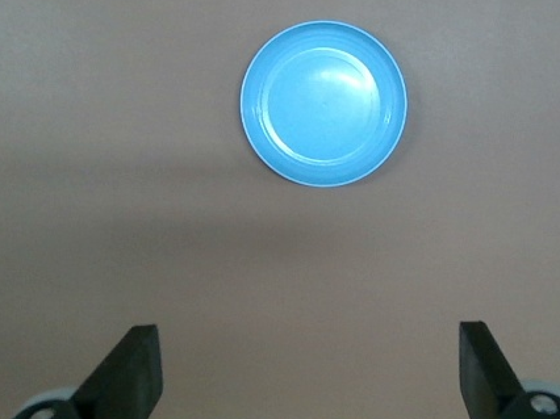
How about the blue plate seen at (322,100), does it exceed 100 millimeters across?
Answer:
yes
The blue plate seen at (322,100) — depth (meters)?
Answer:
Maybe 0.622 meters.
